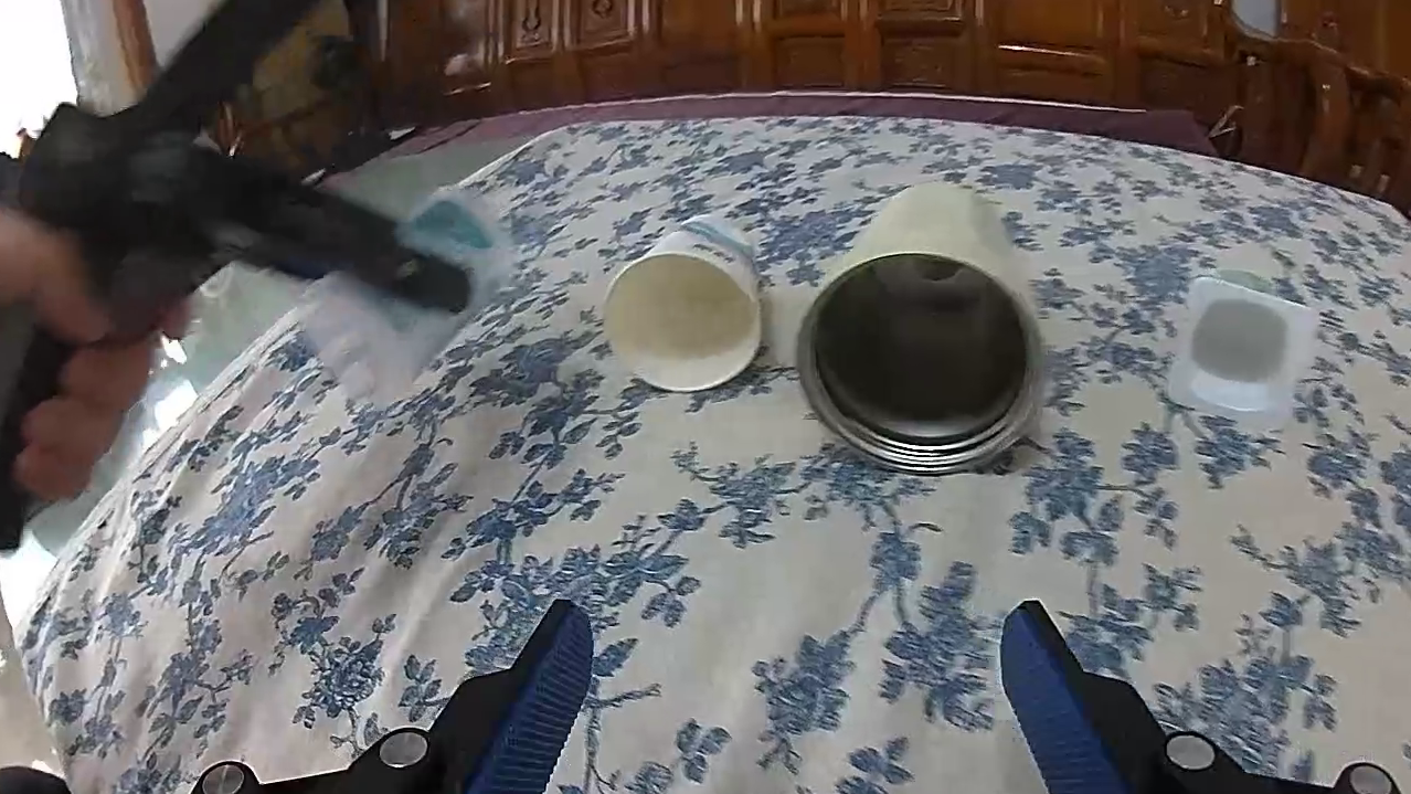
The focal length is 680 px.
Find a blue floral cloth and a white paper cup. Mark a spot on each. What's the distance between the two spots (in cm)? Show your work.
Blue floral cloth: at (801, 533), depth ≈ 24.8 cm
White paper cup: at (683, 318), depth ≈ 30.3 cm
Offset across the image ≈ 10.4 cm
Depth offset = 30.3 − 24.8 = 5.5 cm
Total distance = √(offset across the image² + depth offset²) = √(10.4² + 5.5²) = 11.8 cm
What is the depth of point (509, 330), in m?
0.383
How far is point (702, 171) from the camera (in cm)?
55.5
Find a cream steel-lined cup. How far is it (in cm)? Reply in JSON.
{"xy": [922, 348], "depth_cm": 26.4}
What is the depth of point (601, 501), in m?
0.268
